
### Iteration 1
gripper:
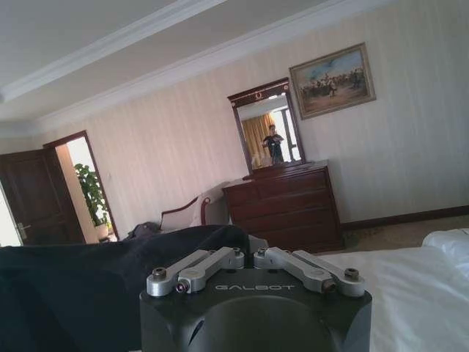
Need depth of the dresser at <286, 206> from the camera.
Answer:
3.06 meters
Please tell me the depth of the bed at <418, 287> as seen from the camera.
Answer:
1.09 meters
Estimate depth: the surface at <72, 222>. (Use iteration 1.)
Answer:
4.74 meters
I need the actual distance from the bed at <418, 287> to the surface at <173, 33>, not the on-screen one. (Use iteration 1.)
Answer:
2.77 meters

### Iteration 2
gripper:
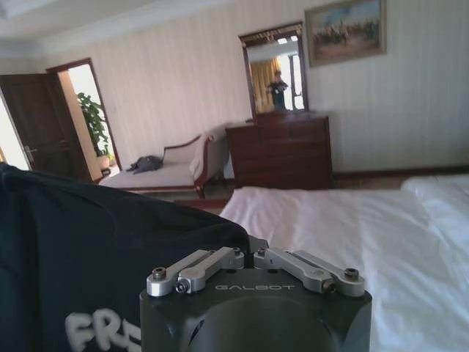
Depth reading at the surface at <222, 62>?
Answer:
3.60 meters
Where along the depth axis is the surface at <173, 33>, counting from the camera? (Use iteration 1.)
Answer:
2.75 meters
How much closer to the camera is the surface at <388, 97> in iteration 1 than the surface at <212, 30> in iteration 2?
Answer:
0.52 meters
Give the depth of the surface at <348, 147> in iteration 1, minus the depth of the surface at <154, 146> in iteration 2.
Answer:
-1.14 meters
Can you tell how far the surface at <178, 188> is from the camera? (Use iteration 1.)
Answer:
3.98 meters
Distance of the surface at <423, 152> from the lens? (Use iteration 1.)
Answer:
2.99 meters
